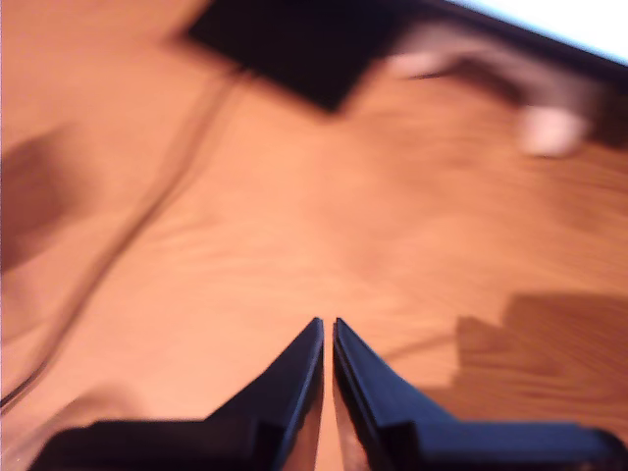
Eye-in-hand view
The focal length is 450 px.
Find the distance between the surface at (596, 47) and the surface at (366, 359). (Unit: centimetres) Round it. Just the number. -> 24
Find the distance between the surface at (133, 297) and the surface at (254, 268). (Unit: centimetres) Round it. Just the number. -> 10
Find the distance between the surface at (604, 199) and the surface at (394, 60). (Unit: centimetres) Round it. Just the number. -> 21
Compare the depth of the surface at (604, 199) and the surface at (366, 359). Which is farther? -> surface at (604, 199)
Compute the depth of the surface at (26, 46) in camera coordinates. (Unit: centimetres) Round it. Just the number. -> 45
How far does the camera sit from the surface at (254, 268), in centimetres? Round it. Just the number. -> 35
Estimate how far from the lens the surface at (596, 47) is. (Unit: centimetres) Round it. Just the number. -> 25
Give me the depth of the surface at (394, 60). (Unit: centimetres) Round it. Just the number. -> 39
